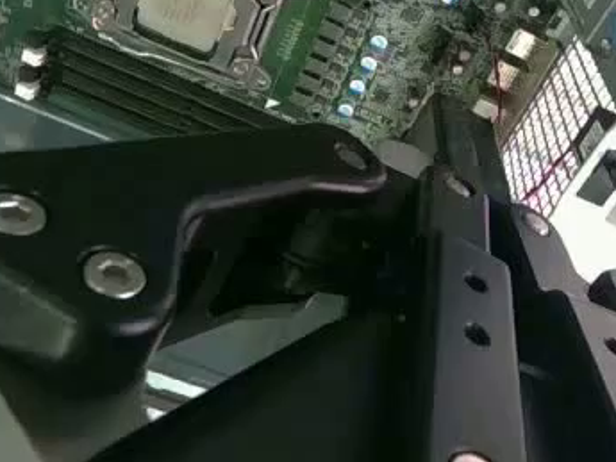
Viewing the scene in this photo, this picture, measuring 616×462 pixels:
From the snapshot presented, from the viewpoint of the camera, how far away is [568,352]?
9.3 cm

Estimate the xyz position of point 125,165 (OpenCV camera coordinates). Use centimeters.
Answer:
(-2.3, -0.9, 9.3)

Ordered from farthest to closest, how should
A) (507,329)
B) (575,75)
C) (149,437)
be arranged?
1. (575,75)
2. (507,329)
3. (149,437)

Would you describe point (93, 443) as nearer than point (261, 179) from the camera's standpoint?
Yes

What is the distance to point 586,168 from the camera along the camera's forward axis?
0.20 m

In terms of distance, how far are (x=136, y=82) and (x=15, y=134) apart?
64mm

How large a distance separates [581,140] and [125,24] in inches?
9.20

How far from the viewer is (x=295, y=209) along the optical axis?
0.353 feet

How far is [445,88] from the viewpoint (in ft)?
1.16

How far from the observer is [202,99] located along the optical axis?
0.38m

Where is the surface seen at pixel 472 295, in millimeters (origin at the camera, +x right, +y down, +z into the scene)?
(21, 8, 91)

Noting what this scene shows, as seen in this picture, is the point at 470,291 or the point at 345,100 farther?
the point at 345,100

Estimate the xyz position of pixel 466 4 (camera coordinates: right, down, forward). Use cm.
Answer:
(7.5, -10.8, 32.5)

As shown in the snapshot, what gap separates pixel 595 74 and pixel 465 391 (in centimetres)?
21.3

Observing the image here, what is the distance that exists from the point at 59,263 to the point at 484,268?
0.180ft

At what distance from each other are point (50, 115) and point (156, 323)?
345 millimetres

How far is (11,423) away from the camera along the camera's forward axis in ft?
0.24

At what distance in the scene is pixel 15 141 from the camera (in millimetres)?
369

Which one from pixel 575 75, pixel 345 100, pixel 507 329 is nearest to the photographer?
pixel 507 329

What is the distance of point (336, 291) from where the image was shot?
0.381 ft

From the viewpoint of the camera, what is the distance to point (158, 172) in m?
0.09

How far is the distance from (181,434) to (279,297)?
0.151 feet

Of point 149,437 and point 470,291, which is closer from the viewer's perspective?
point 149,437
